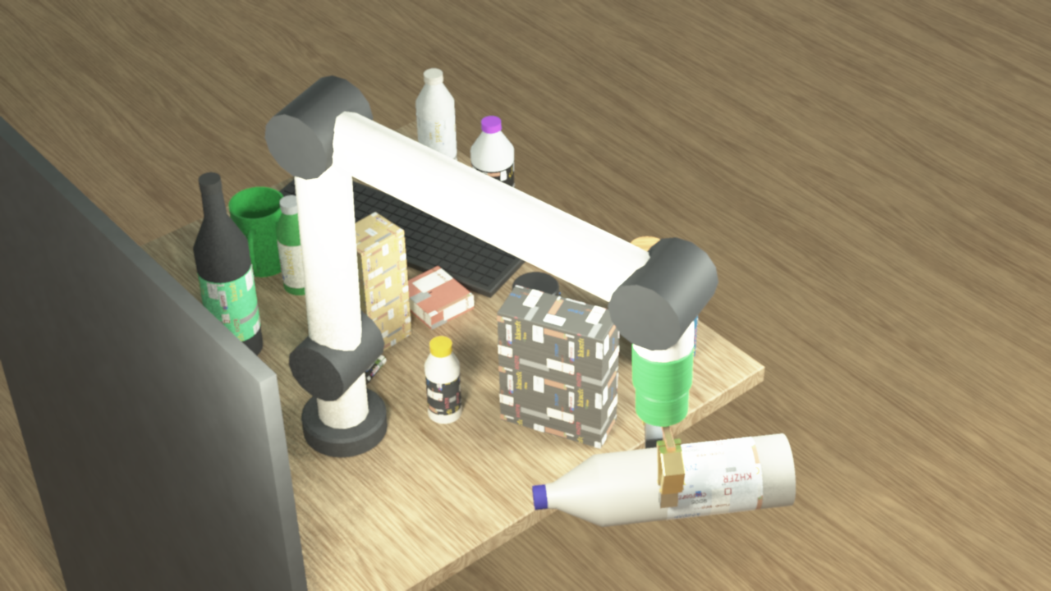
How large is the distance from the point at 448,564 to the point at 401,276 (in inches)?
17.98

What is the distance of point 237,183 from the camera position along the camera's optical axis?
3.968 meters

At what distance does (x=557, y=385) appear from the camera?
2.227 metres

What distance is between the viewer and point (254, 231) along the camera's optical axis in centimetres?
249.8

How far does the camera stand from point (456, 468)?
2244 millimetres

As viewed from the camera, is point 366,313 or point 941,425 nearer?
point 366,313

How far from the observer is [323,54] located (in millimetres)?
4409

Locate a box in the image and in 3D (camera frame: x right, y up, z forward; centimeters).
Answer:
[438,298], at (-12.9, -0.4, 247.6)

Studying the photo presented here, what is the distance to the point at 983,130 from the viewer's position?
13.431 ft

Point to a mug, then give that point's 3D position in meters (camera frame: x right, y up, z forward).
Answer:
[259, 226], at (-0.398, 0.102, 2.502)

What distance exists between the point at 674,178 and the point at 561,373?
181.5 centimetres

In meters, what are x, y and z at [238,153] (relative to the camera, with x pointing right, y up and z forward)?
(-0.697, 0.346, 4.065)

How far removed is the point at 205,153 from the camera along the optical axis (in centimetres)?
406.5

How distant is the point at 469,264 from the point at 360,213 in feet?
0.729

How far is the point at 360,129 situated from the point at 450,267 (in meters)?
0.639

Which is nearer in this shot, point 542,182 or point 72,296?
point 72,296

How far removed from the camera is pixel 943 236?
12.377 ft

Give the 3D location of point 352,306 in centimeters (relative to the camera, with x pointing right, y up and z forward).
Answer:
(-22.0, -1.4, 213.5)

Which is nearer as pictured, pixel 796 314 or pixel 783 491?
pixel 783 491
